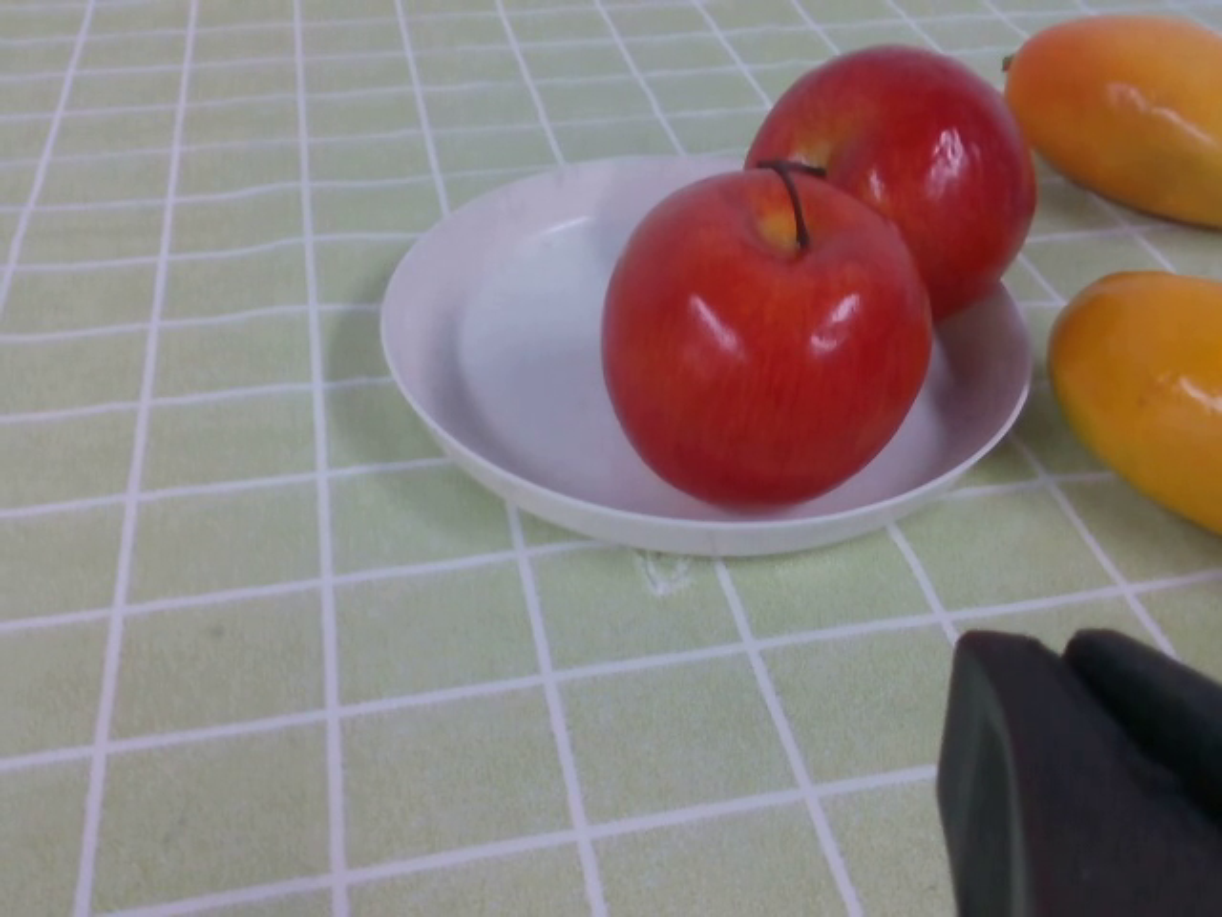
Swinging the camera right or left would put the mango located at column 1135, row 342 farther from the centre of view. Which is it?
left
Suppose the robot is aiming for the mango but is positioned above the apple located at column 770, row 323 by mistake. To fix this, should it move right or left?
right
